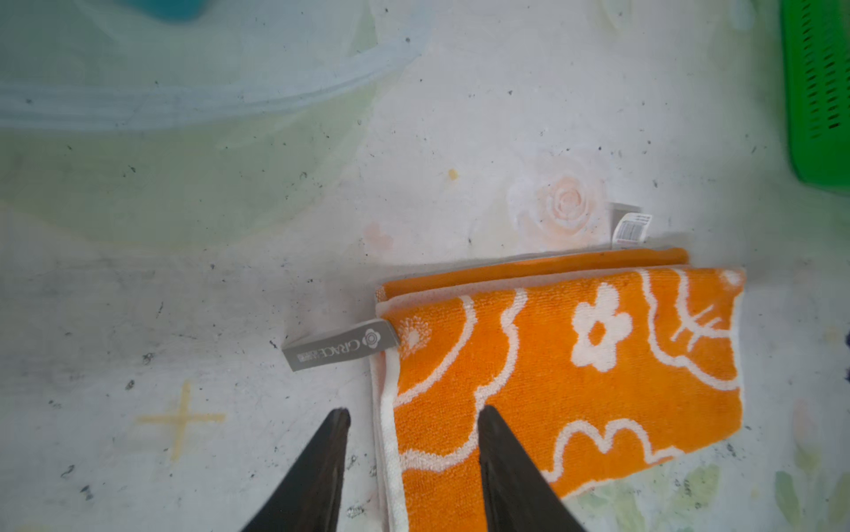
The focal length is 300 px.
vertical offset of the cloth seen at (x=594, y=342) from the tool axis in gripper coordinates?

You'd move 1.4 in down.

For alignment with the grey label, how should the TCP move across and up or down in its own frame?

Adjust 0.8 in left and 0.0 in up.

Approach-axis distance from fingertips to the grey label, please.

1.5 in forward.

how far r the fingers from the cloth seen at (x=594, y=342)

Distance is 5.5 in.

